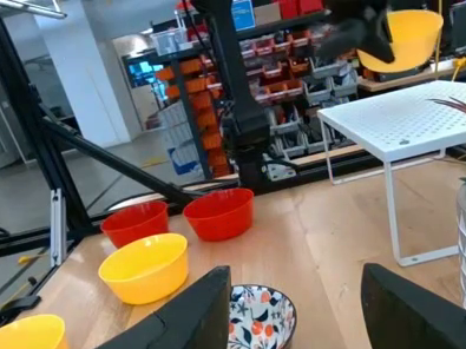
The red bowl at pixel (229,217) width, in mm?
Answer:
Roughly 97mm.
quick check: the yellow bowl at pixel (138,284) or the red bowl at pixel (229,217) closer to cam?
Answer:
The yellow bowl, it seems.
What depth would a depth sensor at the camera report for the floral bowl at pixel (261,308), in mm?
Answer:
Close to 344mm.
What distance is there between the yellow bowl at pixel (138,284) and the floral bowl at pixel (261,308), in mm?
Answer:
roughly 184mm
